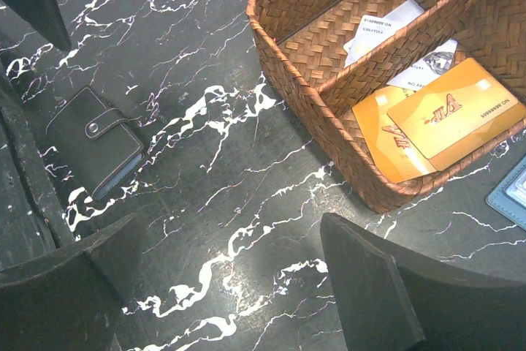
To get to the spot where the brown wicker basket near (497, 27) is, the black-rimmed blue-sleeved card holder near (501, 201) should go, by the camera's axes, 0.9 cm left, 13.2 cm up and 0.7 cm back.
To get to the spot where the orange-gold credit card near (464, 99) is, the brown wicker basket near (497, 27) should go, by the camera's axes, 0.6 cm left, 4.8 cm down and 2.5 cm forward.
